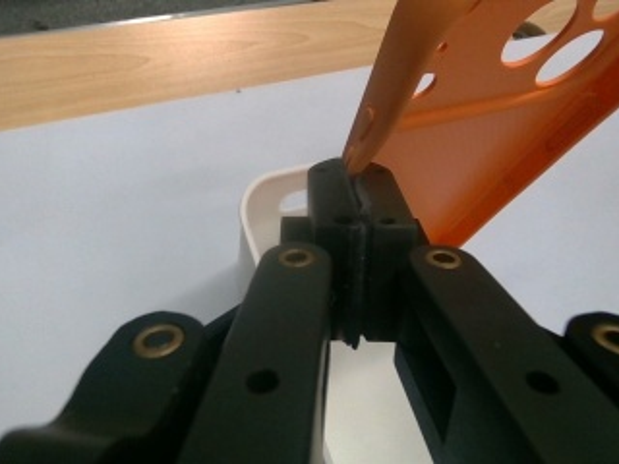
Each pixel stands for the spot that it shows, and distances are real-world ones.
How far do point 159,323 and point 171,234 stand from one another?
0.695 feet

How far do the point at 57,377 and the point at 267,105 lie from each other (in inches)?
8.87

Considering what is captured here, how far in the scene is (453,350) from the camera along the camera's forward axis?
0.206ft

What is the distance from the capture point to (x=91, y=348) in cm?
23.5

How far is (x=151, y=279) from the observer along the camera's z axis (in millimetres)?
256

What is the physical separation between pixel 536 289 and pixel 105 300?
298mm

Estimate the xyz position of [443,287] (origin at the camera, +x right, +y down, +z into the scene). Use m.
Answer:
(0.023, 0.010, 0.072)

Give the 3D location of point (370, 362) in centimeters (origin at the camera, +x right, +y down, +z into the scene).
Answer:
(3.8, 8.2, 26.3)

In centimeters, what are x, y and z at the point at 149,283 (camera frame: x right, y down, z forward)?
(-9.6, 3.1, 25.5)

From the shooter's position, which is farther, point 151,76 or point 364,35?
point 364,35

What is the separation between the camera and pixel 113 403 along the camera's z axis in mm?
53

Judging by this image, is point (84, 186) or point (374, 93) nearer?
point (374, 93)

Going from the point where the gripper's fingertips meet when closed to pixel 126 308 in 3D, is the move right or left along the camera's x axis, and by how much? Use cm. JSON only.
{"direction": "left", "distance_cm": 11.4}

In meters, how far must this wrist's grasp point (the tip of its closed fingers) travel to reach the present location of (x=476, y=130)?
0.06

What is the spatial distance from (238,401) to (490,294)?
4.5cm

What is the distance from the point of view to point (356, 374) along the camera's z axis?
0.847 feet

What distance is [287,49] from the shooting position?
0.37 m

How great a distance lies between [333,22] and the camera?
400 millimetres

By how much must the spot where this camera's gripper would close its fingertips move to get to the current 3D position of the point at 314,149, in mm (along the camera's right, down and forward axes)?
(-3, -57, 208)

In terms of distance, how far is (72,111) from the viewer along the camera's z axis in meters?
0.31

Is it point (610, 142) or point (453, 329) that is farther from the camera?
point (610, 142)

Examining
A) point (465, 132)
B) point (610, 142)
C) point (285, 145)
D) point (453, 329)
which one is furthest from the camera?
point (610, 142)

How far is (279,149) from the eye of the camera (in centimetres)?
31.0

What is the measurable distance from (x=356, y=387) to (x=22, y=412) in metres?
0.18

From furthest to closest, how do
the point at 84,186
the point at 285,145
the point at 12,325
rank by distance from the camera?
the point at 285,145, the point at 84,186, the point at 12,325

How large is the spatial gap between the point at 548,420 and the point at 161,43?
1.246 feet

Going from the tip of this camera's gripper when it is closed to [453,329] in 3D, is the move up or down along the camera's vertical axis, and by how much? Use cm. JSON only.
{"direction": "down", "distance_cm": 1.9}
